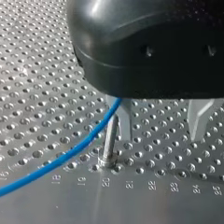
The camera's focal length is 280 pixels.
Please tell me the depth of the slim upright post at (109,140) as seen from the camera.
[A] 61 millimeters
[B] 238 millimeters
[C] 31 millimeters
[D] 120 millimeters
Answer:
[B] 238 millimeters
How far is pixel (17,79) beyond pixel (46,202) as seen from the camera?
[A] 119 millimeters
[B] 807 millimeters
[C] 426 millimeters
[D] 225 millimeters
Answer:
[A] 119 millimeters
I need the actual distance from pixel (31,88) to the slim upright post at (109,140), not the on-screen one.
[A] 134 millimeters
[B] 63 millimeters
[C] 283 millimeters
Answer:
[A] 134 millimeters
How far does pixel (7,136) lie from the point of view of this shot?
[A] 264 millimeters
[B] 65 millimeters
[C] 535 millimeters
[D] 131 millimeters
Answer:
[A] 264 millimeters
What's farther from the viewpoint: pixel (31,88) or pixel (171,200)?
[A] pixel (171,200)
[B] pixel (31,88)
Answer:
[B] pixel (31,88)
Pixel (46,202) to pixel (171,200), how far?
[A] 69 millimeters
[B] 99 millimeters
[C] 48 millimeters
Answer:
[B] 99 millimeters
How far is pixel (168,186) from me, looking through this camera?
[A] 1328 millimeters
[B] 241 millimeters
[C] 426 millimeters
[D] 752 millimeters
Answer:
[B] 241 millimeters
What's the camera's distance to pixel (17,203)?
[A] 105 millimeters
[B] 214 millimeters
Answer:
[B] 214 millimeters
